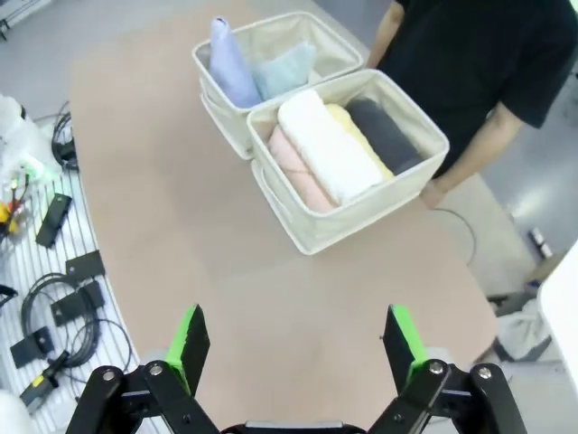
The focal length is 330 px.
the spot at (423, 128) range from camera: 53 cm.
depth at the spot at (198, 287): 53 cm.
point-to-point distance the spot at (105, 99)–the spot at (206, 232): 47 cm.
